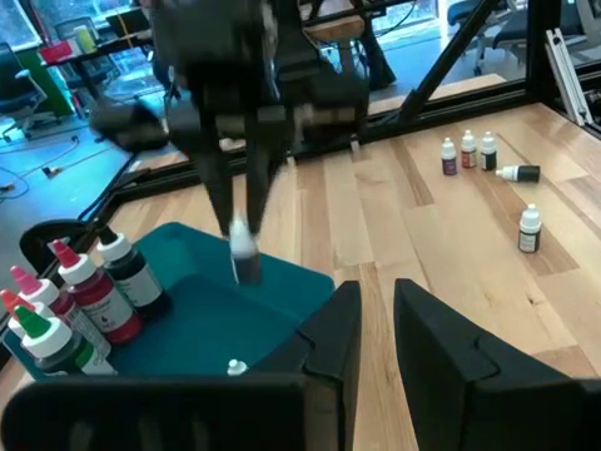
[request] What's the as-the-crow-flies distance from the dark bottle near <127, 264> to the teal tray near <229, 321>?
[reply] A straight line from the dark bottle near <127, 264> to the teal tray near <229, 321> would be 0.11 m long.
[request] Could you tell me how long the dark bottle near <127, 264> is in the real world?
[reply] The overall length of the dark bottle near <127, 264> works out to 0.10 m.
